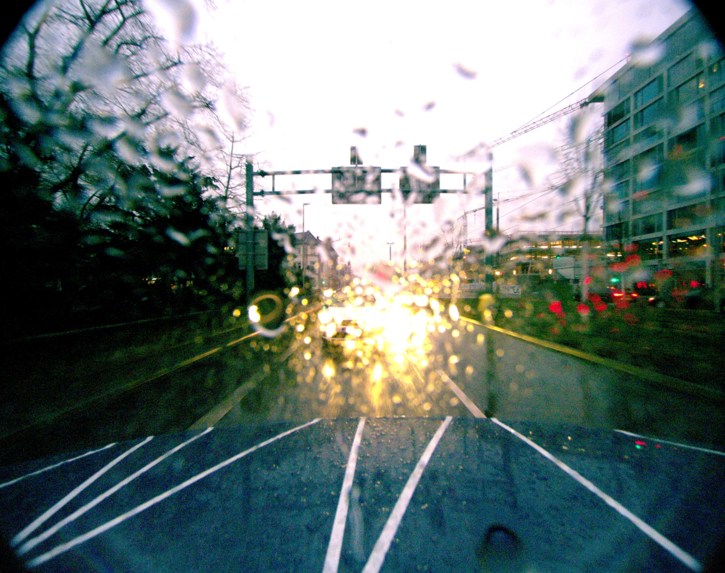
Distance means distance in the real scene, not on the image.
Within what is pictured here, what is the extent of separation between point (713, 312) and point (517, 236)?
6832 cm

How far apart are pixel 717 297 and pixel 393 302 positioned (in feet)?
52.9

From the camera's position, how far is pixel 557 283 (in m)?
48.0

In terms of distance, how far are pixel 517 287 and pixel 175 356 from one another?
62.2m

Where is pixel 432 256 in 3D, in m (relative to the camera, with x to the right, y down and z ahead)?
(7.10, -3.43, 26.36)

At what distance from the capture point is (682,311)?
14.0 meters

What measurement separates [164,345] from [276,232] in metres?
16.1

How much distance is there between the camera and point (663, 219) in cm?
3374

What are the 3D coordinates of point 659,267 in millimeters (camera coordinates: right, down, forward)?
(36585, -2638, 31460)

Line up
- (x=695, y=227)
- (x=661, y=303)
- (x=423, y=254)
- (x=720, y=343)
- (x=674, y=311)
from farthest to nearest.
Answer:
(x=695, y=227) → (x=423, y=254) → (x=661, y=303) → (x=674, y=311) → (x=720, y=343)

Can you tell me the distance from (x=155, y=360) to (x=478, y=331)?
367 inches

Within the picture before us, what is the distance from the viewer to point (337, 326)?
21.3ft

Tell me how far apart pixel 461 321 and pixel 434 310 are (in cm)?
443

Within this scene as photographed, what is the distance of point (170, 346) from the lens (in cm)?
613

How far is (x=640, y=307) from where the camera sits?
1580 centimetres

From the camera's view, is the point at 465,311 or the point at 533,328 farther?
the point at 465,311

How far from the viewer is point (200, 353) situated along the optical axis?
20.9 ft

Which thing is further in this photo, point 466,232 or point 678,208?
point 678,208

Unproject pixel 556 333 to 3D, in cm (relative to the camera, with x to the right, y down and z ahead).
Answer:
(611, 139, 807)

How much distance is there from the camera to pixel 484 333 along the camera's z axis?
28.3ft

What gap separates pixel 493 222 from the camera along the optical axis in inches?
454

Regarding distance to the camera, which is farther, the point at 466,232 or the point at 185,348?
the point at 466,232

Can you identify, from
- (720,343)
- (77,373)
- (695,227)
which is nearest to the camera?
(77,373)
